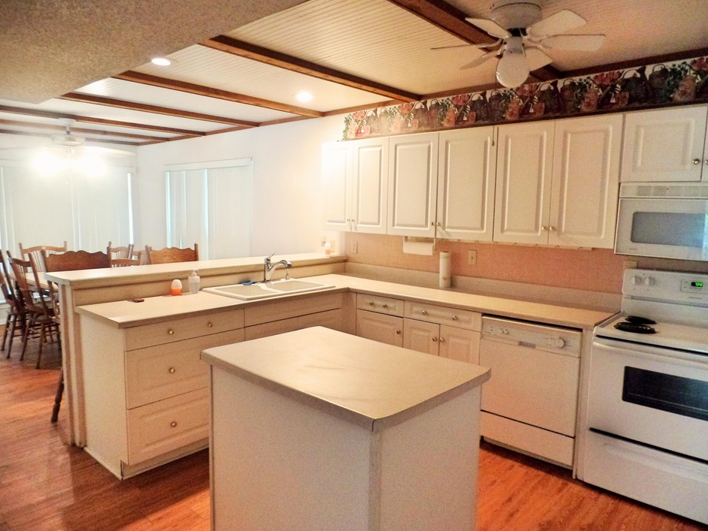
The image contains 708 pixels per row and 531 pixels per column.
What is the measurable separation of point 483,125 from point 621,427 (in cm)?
209

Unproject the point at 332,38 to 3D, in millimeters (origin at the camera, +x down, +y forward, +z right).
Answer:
(-1198, 2492, -115)

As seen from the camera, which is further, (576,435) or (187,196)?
(187,196)

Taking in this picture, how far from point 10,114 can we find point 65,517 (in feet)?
13.0

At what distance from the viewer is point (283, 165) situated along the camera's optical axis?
4782 mm

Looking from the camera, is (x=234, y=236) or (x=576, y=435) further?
(x=234, y=236)

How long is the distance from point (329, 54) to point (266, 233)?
8.47 feet

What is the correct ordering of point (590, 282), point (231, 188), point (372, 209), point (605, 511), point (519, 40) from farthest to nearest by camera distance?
point (231, 188), point (372, 209), point (590, 282), point (605, 511), point (519, 40)

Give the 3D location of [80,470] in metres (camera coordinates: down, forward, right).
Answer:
(1.13, 2.62, -1.51)

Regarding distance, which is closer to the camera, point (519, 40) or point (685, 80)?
point (519, 40)

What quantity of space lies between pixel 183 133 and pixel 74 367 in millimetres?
3570

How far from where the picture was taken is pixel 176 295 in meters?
3.09

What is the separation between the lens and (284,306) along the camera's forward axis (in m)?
3.19

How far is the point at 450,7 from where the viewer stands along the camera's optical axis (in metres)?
2.07

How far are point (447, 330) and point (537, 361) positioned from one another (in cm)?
59

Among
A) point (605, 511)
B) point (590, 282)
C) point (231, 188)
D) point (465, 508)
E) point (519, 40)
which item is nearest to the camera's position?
point (465, 508)

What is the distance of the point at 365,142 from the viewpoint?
3724mm

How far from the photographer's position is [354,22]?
7.45 ft

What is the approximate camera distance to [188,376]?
270 cm

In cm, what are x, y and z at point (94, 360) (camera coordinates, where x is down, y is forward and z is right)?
(54, 267, -146)

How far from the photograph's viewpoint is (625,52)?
8.49 ft

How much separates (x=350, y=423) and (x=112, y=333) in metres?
1.73

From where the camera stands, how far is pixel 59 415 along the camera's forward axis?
327cm
